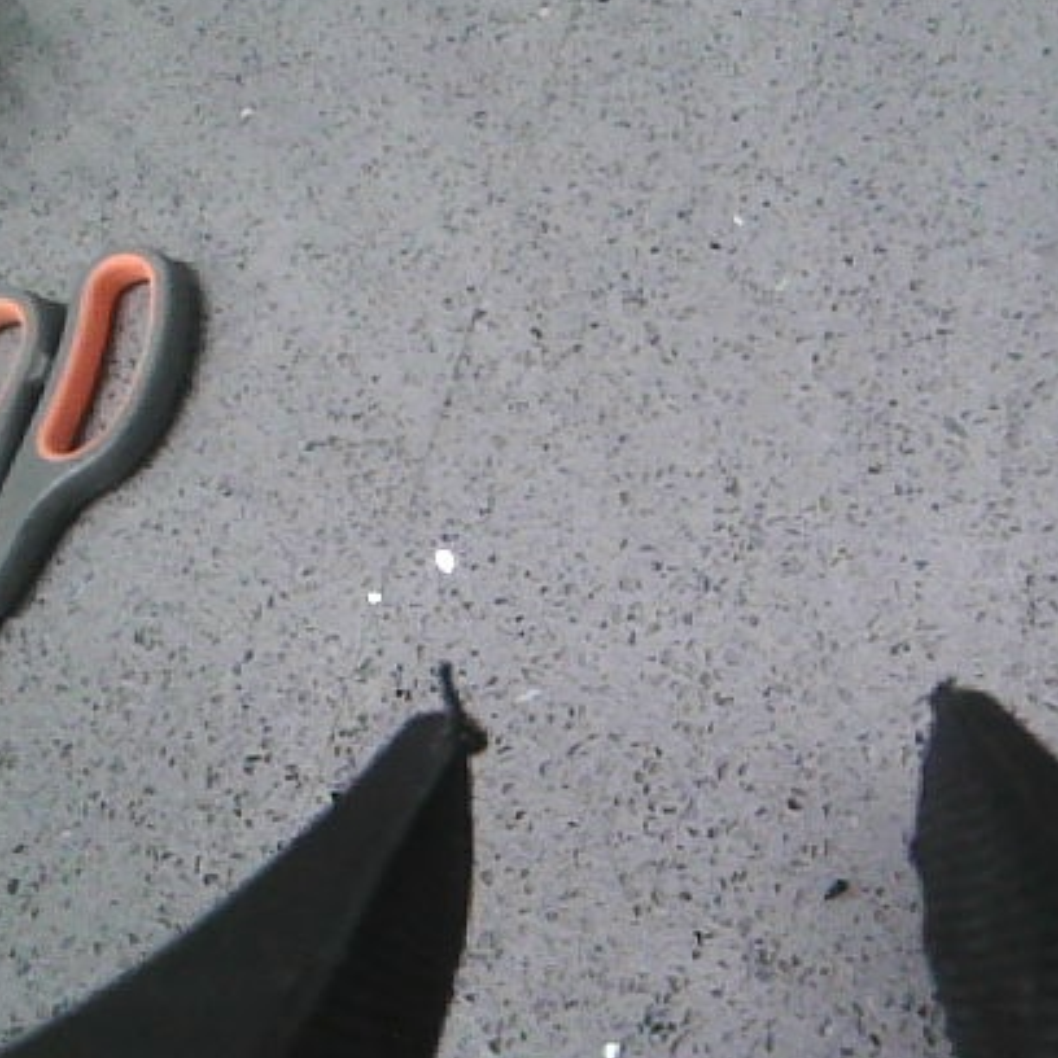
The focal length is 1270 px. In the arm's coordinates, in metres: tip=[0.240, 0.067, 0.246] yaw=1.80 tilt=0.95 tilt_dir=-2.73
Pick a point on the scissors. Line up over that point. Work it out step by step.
Scissors: pixel (22, 465)
Where the gripper would land: (900, 1010)
Offset right in the picture ≈ -0.200 m
Offset up in the picture ≈ 0.135 m
Picture right, in the arm's axes = (cos(yaw), sin(yaw)) = (cos(1.80), sin(1.80)) = (-0.227, 0.974)
Picture up, in the arm's axes = (-sin(yaw), cos(yaw)) = (-0.974, -0.227)
Move = offset right · picture right + offset up · picture up = -0.200 · (-0.227, 0.974) + 0.135 · (-0.974, -0.227) = (-0.086, -0.225) m
New position = tip + move = (0.240, 0.067) + (-0.086, -0.225) = (0.154, -0.158) m
Length of the move = √((-0.086)² + (-0.225)²) = 0.241 m
Lined up before the move (within 0.02 m)? 0.241 ≥ 0.02, so no
